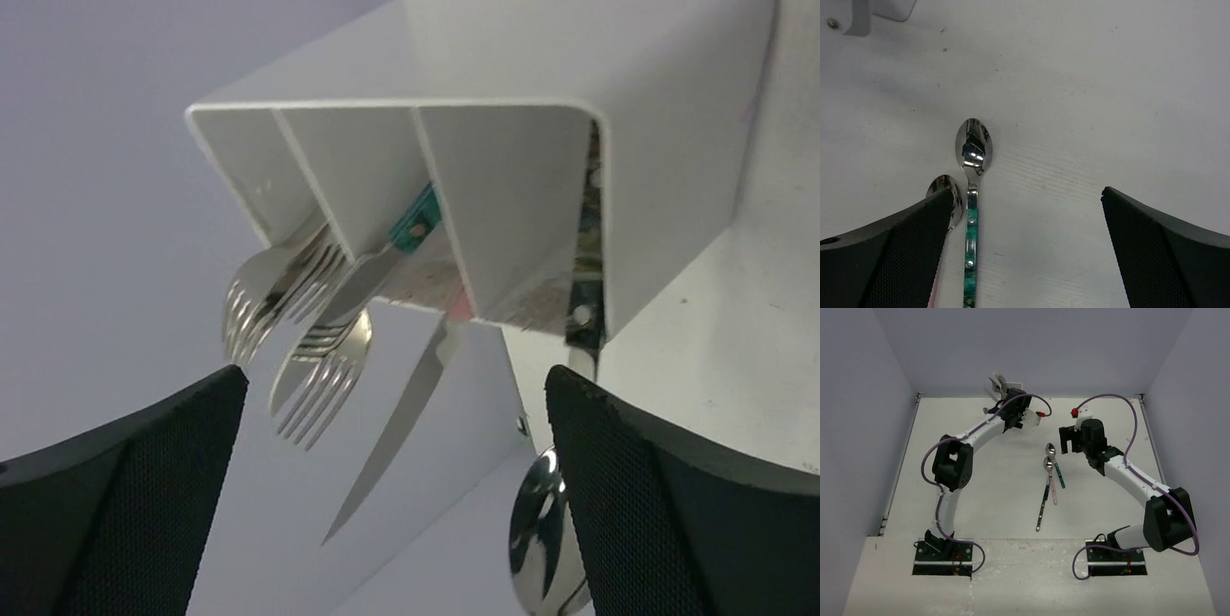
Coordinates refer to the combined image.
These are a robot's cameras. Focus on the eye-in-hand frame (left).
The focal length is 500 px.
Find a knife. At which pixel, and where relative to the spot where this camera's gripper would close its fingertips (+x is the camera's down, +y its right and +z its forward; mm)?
(398, 423), offset (24, 0, 66)

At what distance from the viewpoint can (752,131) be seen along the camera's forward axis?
0.524 ft

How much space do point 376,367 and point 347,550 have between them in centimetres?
25.0

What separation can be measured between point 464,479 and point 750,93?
1.835ft

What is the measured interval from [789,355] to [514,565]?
0.466ft

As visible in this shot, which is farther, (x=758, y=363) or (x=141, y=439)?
(x=758, y=363)

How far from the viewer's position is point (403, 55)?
0.527 feet

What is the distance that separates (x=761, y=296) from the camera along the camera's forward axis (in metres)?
0.20

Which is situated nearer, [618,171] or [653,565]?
[653,565]

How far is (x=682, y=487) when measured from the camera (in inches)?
2.58

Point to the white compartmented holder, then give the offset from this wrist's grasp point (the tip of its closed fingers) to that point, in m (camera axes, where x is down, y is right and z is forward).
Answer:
(512,192), offset (-0.066, 0.042, 0.028)

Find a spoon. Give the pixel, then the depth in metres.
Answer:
(545, 539), 0.176 metres

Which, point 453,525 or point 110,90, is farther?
point 453,525

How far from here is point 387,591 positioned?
58.8 centimetres

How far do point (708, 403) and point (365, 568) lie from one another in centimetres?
47.3

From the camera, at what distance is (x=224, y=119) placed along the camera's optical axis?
0.640ft

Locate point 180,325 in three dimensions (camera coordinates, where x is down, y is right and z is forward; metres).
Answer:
(0.009, -0.154, 0.322)

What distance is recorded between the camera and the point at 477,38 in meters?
0.15

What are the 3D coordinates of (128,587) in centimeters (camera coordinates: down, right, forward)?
(4.9, -5.2, 8.9)

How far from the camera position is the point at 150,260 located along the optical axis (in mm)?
293
